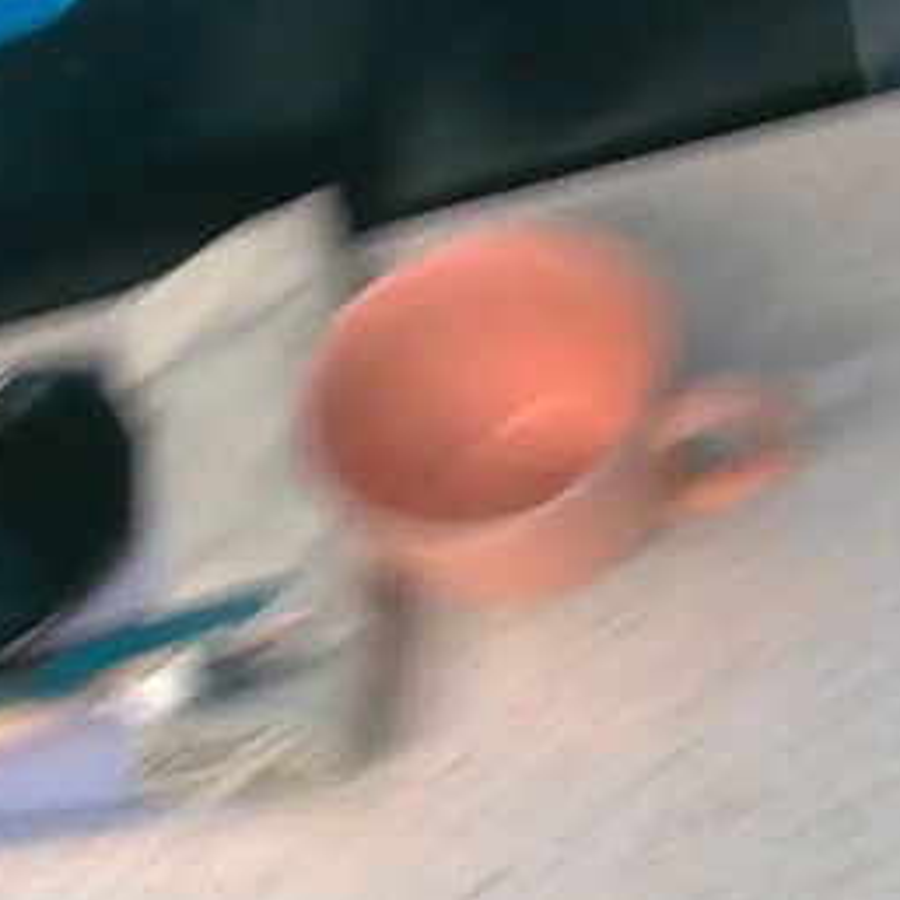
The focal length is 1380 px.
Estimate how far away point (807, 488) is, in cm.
43.3
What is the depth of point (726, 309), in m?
0.487
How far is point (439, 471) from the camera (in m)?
0.462
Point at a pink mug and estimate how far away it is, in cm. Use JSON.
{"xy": [502, 450], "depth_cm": 46.5}
